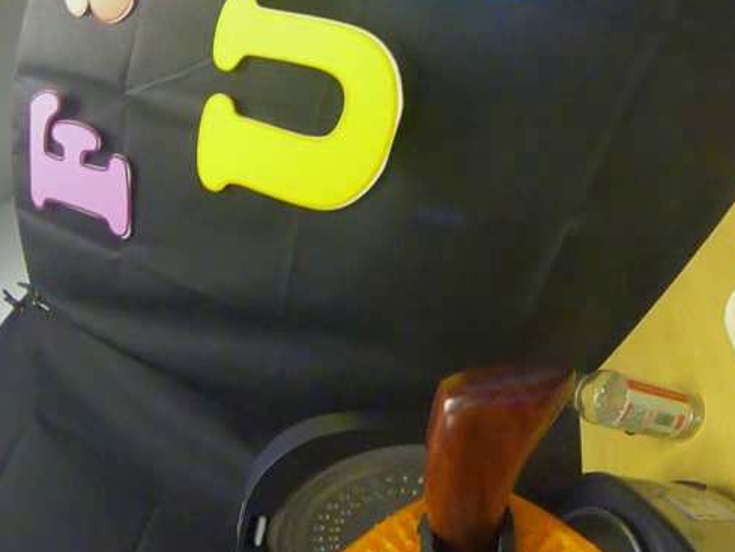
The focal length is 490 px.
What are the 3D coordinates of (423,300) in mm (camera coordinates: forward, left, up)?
(803, -93, -46)

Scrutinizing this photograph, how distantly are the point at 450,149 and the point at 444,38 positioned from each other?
179 millimetres

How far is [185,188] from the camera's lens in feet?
2.787

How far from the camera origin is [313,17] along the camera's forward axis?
1.912 ft

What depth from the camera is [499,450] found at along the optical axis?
0.096 metres

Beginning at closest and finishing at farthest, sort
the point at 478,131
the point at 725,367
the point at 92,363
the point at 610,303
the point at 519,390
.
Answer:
1. the point at 519,390
2. the point at 725,367
3. the point at 478,131
4. the point at 610,303
5. the point at 92,363

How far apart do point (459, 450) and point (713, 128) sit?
0.635m

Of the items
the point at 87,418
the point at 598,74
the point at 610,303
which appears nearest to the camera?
the point at 598,74

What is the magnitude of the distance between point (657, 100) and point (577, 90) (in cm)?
10.7

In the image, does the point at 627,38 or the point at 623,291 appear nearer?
the point at 627,38

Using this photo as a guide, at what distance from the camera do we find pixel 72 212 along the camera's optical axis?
3.334 ft

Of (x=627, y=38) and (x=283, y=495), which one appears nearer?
(x=283, y=495)

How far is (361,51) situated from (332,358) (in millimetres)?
648

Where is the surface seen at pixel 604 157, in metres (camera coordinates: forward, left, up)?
(0.568, -0.309, 0.185)

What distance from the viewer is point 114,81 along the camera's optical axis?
0.773m

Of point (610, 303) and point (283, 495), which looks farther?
point (610, 303)

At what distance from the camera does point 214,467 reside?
0.971m

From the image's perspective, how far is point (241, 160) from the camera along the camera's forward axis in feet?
2.441

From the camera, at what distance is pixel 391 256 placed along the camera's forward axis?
0.774 m

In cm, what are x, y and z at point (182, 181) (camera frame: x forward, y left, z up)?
(84.1, 35.3, 19.8)

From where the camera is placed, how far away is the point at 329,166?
0.699 metres

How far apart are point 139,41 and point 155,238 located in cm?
45.7

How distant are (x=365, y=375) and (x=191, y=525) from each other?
0.549m
